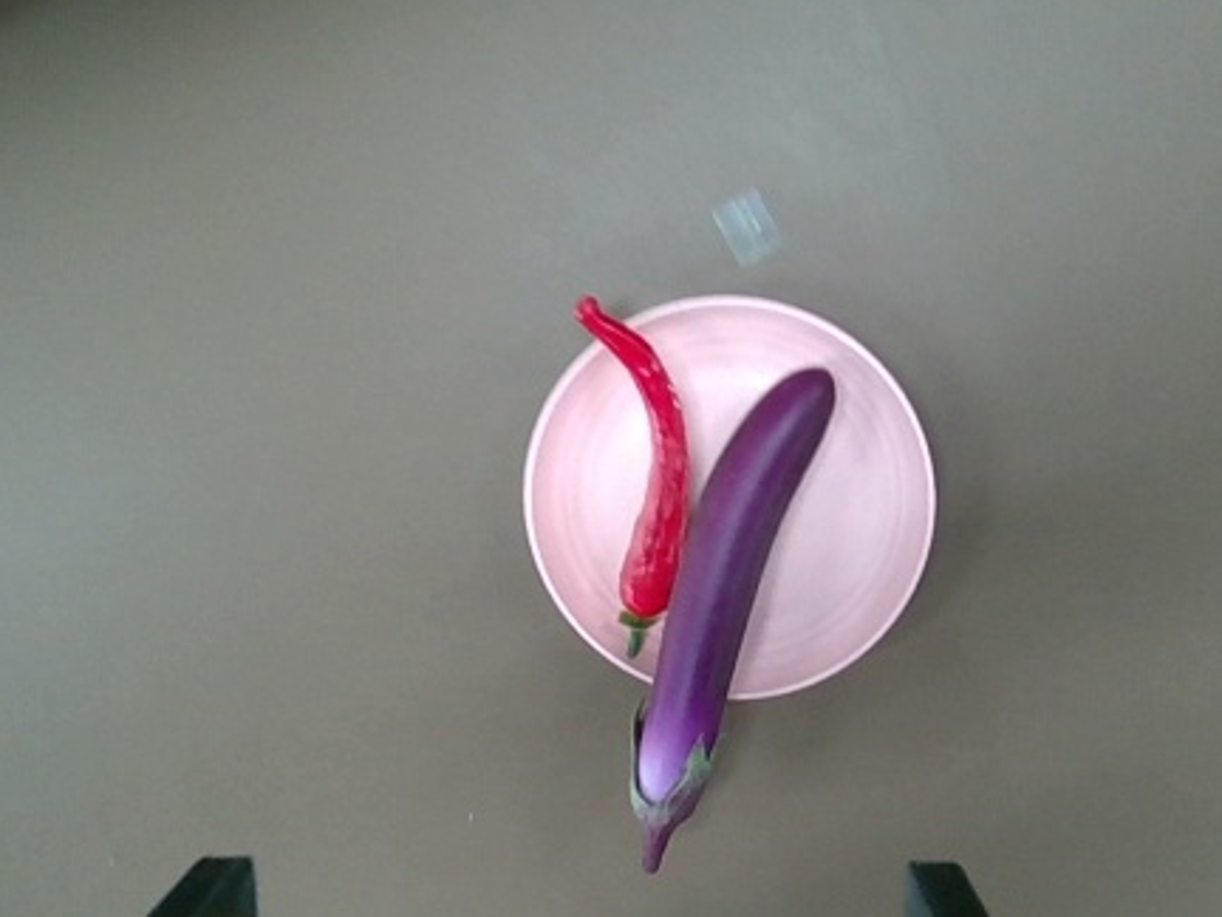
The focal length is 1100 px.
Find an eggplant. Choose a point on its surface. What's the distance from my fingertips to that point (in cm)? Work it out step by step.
Where the fingertips would meet: at (585, 885), depth ≈ 16.4 cm
Eggplant: at (767, 457), depth ≈ 50.6 cm
Ahead = object depth − fingertip depth = 50.6 − 16.4 = 34.2 cm
Right of the fingertips ≈ 6.3 cm
Down from the fingertips ≈ -6.9 cm
Distance = √(ahead² + right² + down²) = √(34.2² + 6.3² + (-6.9)²) = 35.5 cm
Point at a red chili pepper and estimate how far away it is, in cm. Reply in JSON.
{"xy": [654, 556], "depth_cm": 53.4}
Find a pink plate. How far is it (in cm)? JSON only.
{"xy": [850, 556], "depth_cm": 53.4}
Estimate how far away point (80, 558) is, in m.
0.60
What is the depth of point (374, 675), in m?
0.59
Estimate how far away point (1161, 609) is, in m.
0.53
